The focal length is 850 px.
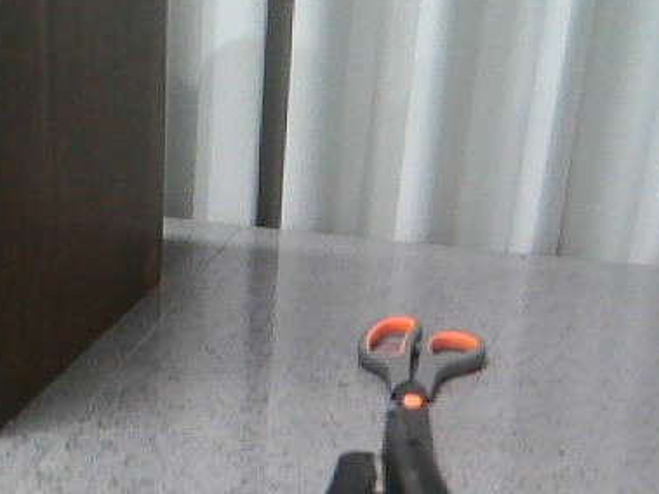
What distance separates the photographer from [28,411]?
0.414 meters

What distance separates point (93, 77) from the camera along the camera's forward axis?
46.0 cm

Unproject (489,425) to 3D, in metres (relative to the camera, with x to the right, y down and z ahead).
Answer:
(0.083, 0.093, 0.439)

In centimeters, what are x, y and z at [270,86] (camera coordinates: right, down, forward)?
(-5.4, -14.8, 80.1)

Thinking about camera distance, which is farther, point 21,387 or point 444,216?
point 444,216

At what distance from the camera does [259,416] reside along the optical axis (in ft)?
1.404

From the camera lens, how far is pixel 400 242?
0.808 metres

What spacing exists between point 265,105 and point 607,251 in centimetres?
35.3

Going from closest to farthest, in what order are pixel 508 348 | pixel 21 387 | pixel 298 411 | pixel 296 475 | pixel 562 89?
pixel 296 475
pixel 21 387
pixel 298 411
pixel 508 348
pixel 562 89

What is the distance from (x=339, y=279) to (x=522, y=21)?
284mm

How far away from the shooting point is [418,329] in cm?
54.0

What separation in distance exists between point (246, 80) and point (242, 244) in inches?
5.93

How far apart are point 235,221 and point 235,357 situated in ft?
1.096

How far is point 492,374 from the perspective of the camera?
506 mm

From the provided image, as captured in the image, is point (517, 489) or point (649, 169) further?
point (649, 169)

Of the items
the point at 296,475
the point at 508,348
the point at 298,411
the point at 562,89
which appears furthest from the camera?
the point at 562,89

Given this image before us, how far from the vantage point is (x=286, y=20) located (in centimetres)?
78.5

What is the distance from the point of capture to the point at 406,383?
463 mm

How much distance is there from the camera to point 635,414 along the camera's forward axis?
465 mm

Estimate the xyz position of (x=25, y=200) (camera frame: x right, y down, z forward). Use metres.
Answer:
(-0.136, -0.020, 0.396)

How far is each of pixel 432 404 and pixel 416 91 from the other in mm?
380

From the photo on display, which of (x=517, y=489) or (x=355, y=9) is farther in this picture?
(x=355, y=9)

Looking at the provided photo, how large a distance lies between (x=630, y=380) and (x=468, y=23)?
37.2 centimetres
